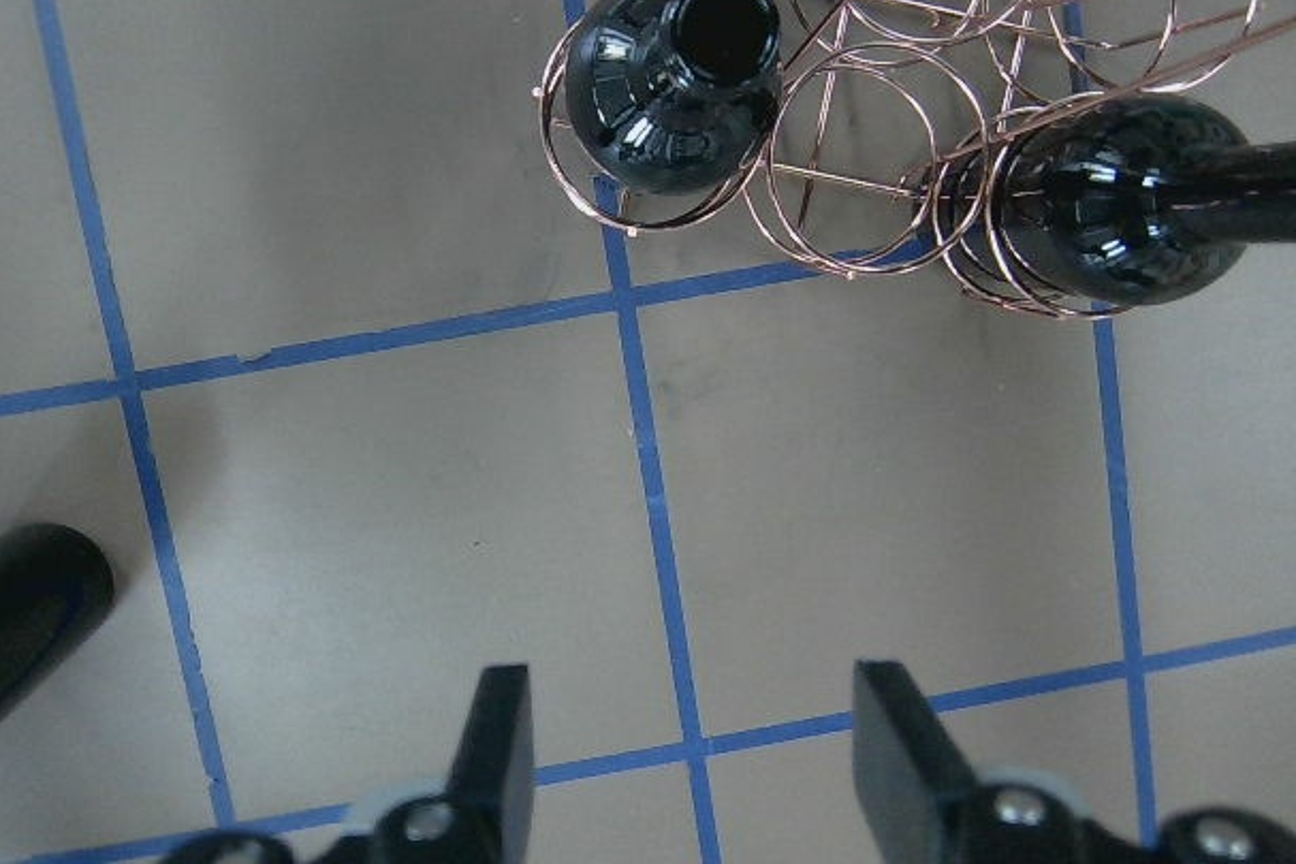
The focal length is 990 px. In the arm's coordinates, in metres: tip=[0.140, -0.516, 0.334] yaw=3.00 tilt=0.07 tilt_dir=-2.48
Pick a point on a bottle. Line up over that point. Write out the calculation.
Bottle: at (671, 65)
Where the gripper would land: (611, 427)
Error right in the image ≈ 0.006 m
Error up in the image ≈ 0.120 m
Image right, in the arm's axes = (cos(yaw), sin(yaw)) = (cos(3.00), sin(3.00)) = (-0.990, 0.141)
Image up, in the arm's axes = (-sin(yaw), cos(yaw)) = (-0.141, -0.990)
Move = error right · image right + error up · image up = 0.006 · (-0.990, 0.141) + 0.120 · (-0.141, -0.990) = (-0.023, -0.118) m
New position = tip + move = (0.140, -0.516) + (-0.023, -0.118) = (0.117, -0.634) m
Length of the move = √((-0.023)² + (-0.118)²) = 0.120 m
Lined up before the move (within 0.02 m)? 0.120 ≥ 0.02, so no
